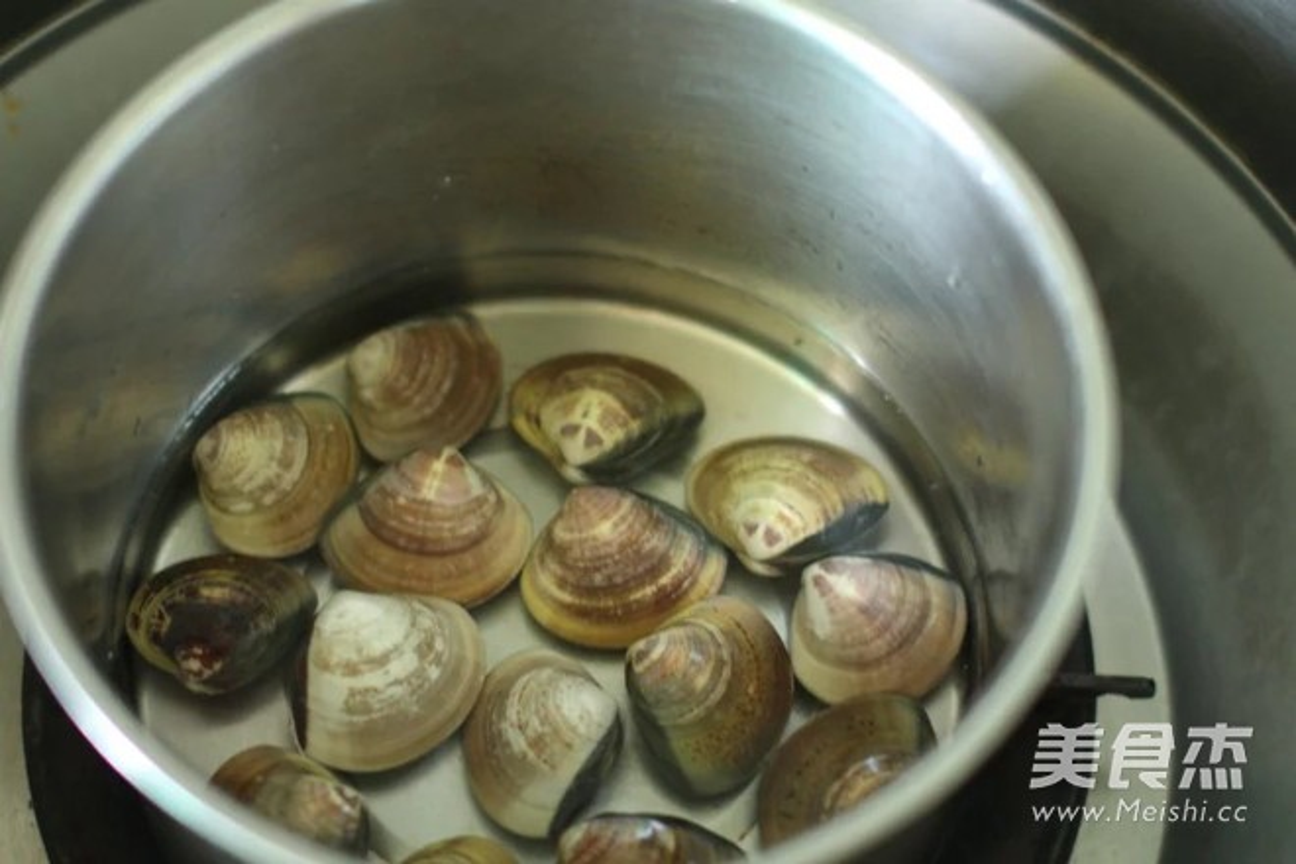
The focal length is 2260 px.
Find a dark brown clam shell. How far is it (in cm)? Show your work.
Location: (220, 619)
Endpoints: (126, 633), (315, 605)
Span in the image = √((315 − 126)² + (633 − 605)²) = 191 px
Actual span ≈ 4.0 cm
Distance from the camera = focal length × actual span ÷ span in the image = 2260 × 4.0 ÷ 191 = 47.3 cm
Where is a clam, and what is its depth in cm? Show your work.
Location: (617, 568)
Endpoints: (523, 586), (721, 548)
Span in the image = √((721 − 523)² + (586 − 548)²) = 202 px
Actual span ≈ 4.5 cm
Distance from the camera = focal length × actual span ÷ span in the image = 2260 × 4.5 ÷ 202 = 50.3 cm
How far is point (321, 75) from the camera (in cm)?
49.3
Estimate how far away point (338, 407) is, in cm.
53.0
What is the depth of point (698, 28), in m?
0.495
